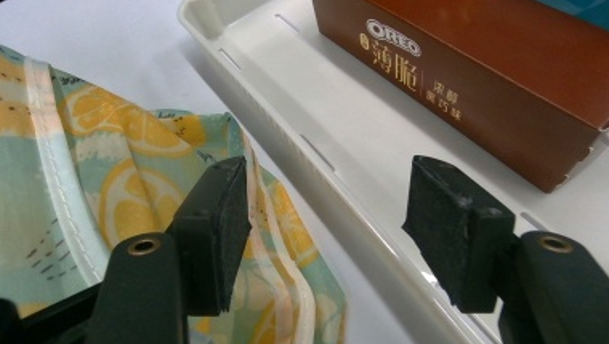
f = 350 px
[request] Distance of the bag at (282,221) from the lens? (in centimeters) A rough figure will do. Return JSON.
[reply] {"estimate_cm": 18}
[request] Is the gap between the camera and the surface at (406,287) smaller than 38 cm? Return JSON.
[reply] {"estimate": true}
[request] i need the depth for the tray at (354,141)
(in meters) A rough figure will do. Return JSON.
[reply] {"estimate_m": 0.21}
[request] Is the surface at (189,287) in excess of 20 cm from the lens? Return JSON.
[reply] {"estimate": false}
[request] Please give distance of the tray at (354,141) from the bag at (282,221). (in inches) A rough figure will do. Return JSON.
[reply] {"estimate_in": 3}
